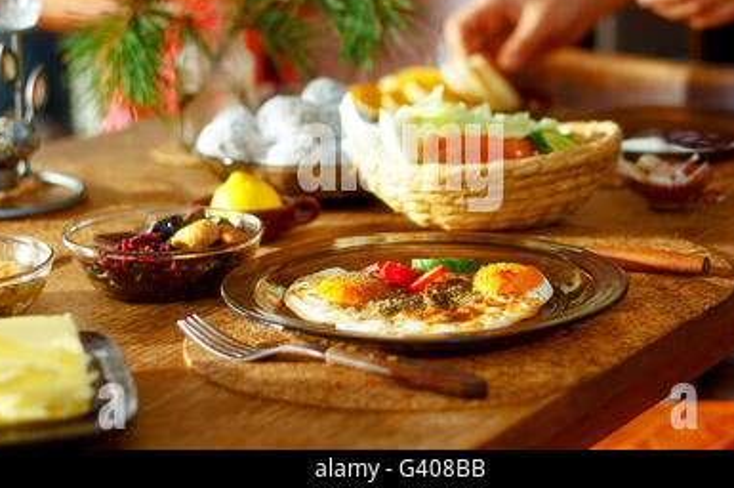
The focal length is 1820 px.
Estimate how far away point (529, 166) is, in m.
1.36
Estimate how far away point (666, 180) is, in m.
1.47
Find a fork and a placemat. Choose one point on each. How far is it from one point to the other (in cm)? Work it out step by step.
Fork: pixel (338, 357), depth ≈ 110.0 cm
Placemat: pixel (492, 366), depth ≈ 111.7 cm
Difference across the image ≈ 9.5 cm
Depth difference = 111.7 - 110.0 = 1.7 cm
Total distance = √(difference across the image² + depth difference²) = √(9.5² + 1.7²) = 9.7 cm
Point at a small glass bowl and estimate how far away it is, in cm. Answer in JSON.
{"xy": [159, 264], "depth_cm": 121.9}
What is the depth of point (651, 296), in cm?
124.1
